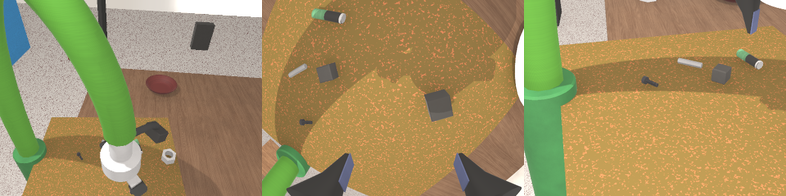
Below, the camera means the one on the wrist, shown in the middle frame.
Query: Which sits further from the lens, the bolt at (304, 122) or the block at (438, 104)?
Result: the bolt
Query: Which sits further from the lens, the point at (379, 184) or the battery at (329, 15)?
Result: the point at (379, 184)
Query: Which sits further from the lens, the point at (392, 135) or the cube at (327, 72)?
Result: the point at (392, 135)
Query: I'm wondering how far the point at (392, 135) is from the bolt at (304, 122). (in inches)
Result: about 6.1 in
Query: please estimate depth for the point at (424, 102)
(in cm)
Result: about 20.3 cm
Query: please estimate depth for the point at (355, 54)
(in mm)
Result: about 186 mm
